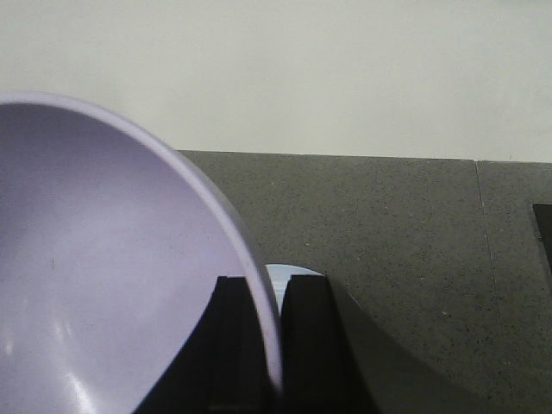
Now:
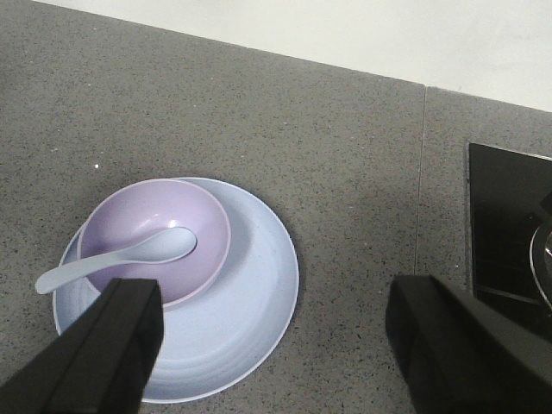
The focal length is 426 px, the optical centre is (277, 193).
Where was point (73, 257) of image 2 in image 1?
hidden
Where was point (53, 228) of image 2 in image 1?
hidden
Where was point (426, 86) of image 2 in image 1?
[475, 161]
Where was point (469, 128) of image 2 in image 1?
[529, 190]
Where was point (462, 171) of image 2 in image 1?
[532, 231]
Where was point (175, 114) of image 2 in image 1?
[244, 216]
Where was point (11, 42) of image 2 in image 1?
hidden
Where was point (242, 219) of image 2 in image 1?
hidden
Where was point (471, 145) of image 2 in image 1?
[535, 206]
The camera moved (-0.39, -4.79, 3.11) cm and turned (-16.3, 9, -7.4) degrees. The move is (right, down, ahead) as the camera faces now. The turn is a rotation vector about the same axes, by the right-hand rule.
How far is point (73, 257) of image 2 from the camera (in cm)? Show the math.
Same point in image 1: hidden, so can't triangulate
Depth ≈ 40.4 cm
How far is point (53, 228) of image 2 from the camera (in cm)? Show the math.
Same point in image 1: hidden, so can't triangulate
Depth ≈ 44.6 cm
